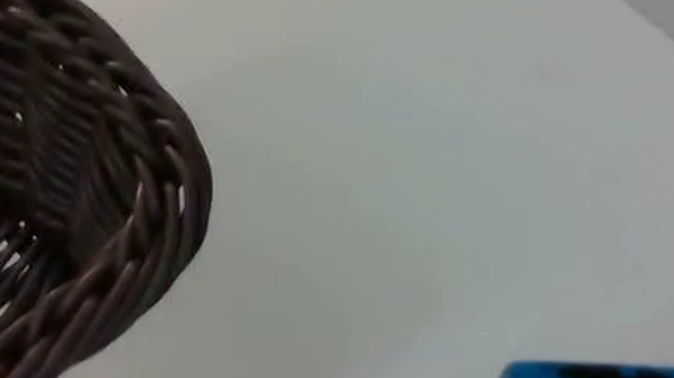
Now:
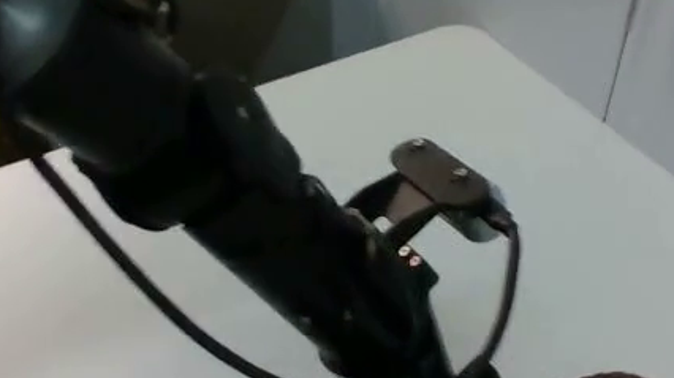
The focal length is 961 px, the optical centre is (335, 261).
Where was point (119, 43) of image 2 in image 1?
moved
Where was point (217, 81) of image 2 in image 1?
moved
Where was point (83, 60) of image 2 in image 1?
moved
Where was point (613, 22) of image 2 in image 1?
out of view
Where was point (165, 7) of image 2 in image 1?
moved
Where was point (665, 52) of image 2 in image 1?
out of view
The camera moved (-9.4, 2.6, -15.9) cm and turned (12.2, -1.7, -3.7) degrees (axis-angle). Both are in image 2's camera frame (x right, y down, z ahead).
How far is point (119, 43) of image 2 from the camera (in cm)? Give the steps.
Match in image 1: it moved, so can't triangulate
Estimated depth ≈ 35.0 cm
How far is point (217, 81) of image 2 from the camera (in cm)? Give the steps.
Match in image 1: it moved, so can't triangulate
Estimated depth ≈ 38.9 cm
